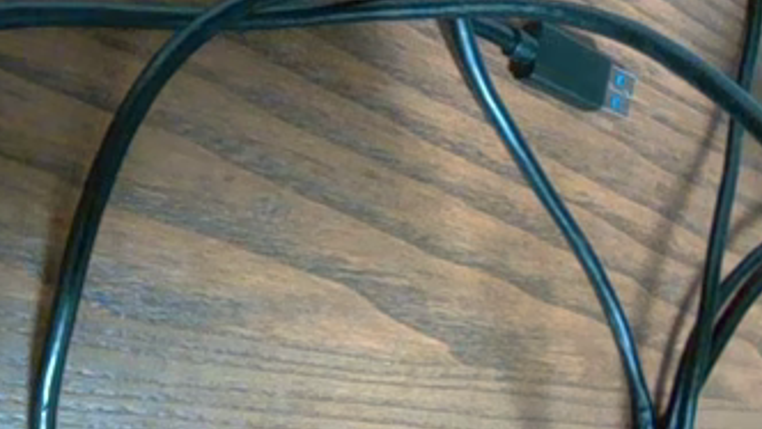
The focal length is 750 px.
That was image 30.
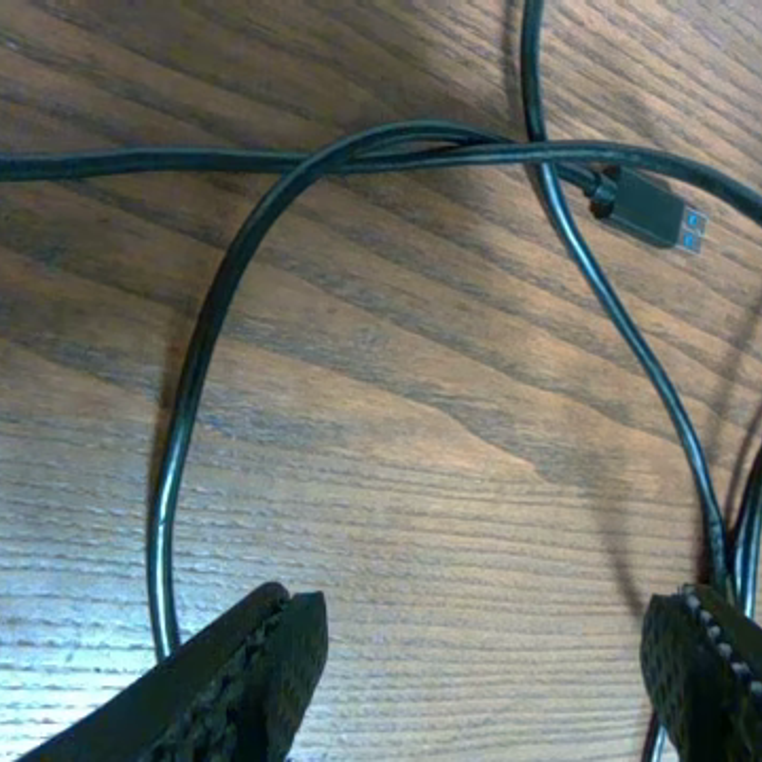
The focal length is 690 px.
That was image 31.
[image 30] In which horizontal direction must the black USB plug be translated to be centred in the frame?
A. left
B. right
A
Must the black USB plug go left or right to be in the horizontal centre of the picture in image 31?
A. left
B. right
A
